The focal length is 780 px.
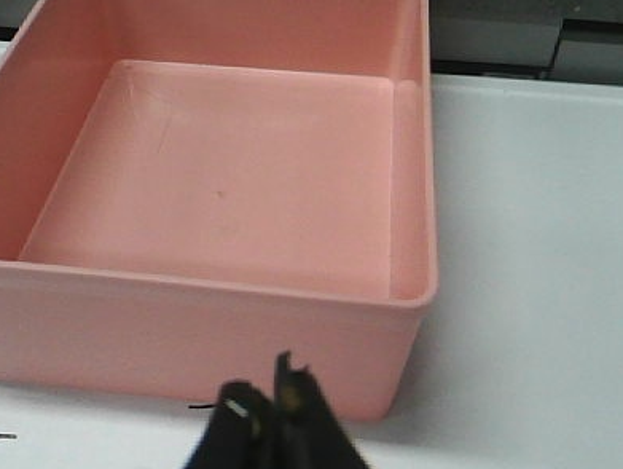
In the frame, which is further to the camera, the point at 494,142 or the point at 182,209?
the point at 494,142

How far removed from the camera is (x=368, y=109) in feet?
1.875

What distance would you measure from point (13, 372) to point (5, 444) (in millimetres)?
35

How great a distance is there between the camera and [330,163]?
20.75 inches

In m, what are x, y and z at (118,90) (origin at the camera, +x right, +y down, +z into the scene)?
(-0.143, -0.107, 0.575)

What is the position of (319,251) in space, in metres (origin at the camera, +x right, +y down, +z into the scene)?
(0.005, 0.010, 0.470)

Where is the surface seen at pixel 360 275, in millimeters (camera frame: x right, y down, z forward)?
(28, 24, 458)

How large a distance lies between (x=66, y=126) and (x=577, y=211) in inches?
13.15

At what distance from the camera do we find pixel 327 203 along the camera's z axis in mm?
499

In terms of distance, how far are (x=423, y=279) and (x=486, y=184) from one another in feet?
0.668

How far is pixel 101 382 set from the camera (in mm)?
385

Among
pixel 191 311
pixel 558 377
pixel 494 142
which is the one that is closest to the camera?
pixel 191 311

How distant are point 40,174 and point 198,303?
0.664ft

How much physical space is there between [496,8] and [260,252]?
0.256 m

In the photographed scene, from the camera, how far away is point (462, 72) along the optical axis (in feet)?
2.043

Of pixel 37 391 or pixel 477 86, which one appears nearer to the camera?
pixel 37 391

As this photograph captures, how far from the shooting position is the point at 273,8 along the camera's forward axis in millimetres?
563

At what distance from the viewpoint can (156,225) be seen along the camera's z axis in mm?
478

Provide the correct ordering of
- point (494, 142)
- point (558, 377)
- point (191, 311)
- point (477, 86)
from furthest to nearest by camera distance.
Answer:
point (477, 86) → point (494, 142) → point (558, 377) → point (191, 311)

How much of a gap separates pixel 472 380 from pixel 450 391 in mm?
14

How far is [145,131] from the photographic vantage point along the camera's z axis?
0.541 metres

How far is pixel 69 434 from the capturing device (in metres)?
0.379

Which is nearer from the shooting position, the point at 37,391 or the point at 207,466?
the point at 207,466
